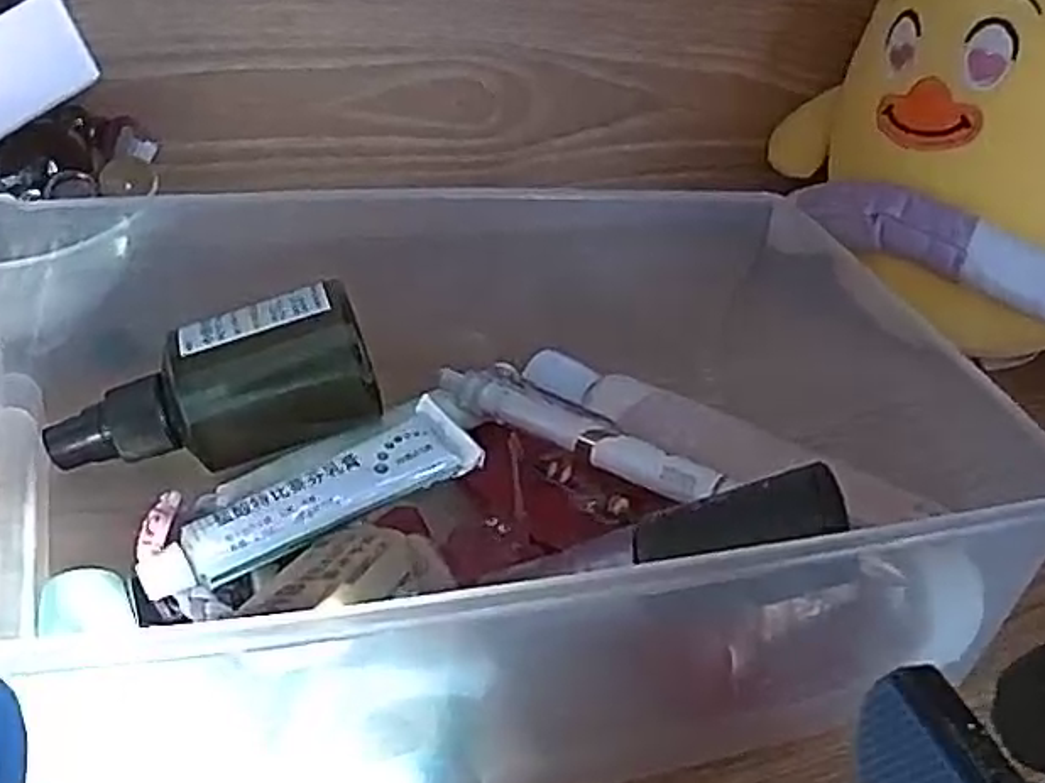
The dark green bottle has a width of 41mm.
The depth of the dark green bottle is 268mm.
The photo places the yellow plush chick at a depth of 337mm.
